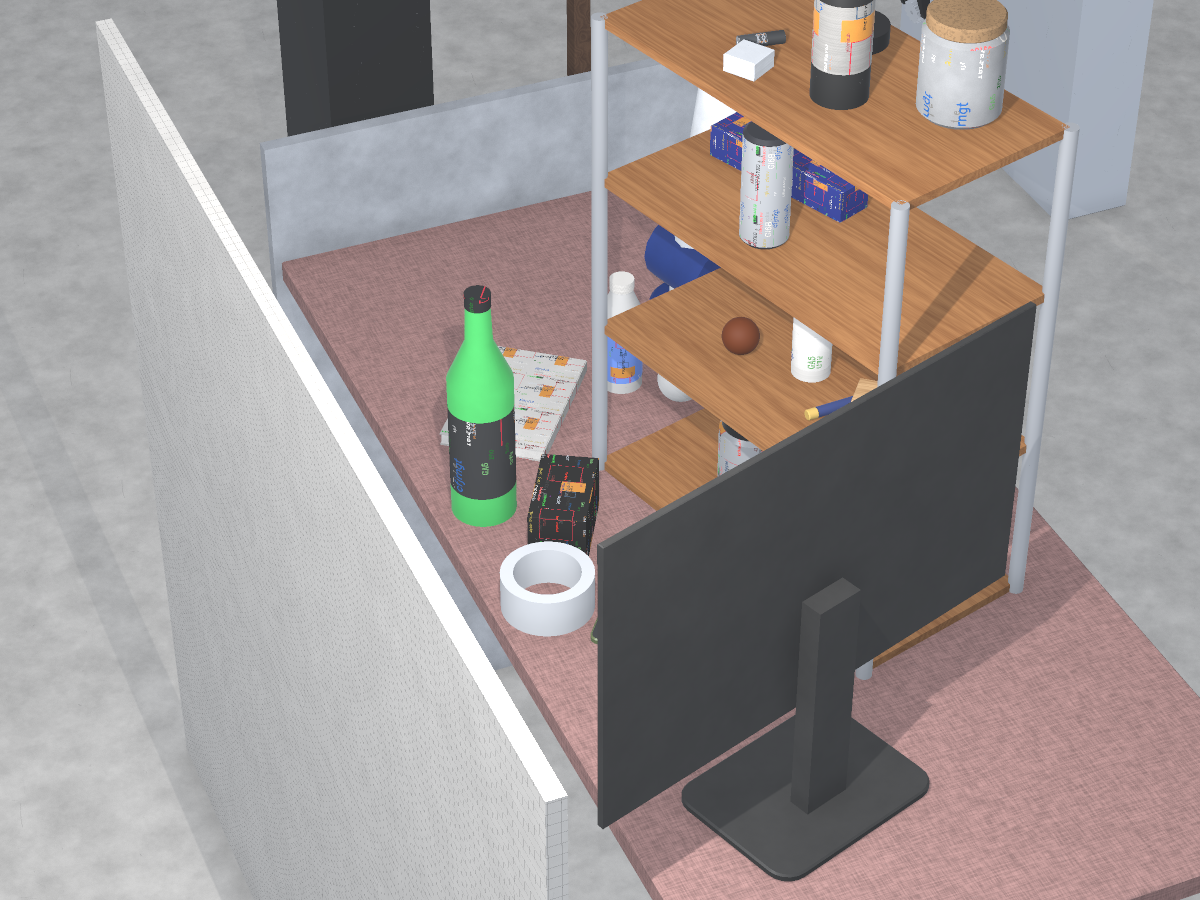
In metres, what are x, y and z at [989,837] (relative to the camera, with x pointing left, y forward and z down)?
(-0.394, 2.832, 0.392)

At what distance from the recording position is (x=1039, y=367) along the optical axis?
2.937m

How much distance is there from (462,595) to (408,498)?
0.221 metres

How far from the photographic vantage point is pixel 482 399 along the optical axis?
3109 mm

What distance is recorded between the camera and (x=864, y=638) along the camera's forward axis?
110.49 inches

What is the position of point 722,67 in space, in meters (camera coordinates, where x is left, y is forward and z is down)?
(-0.125, 2.857, -0.391)

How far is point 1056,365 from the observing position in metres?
4.856

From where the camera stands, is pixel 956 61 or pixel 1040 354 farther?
pixel 1040 354

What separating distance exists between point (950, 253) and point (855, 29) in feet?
1.028

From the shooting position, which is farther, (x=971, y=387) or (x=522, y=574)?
(x=522, y=574)

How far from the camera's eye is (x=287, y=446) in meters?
2.933

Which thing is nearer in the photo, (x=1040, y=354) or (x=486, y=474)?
(x=1040, y=354)

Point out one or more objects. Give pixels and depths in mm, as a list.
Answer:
- can (765,188): 2896 mm
- ball (740,335): 3104 mm

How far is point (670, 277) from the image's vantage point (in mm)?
3463

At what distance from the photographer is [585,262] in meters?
3.648

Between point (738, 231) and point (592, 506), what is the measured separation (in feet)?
1.283

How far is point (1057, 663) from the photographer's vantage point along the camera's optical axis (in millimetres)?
3037

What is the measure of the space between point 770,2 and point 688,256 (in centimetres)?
53.2
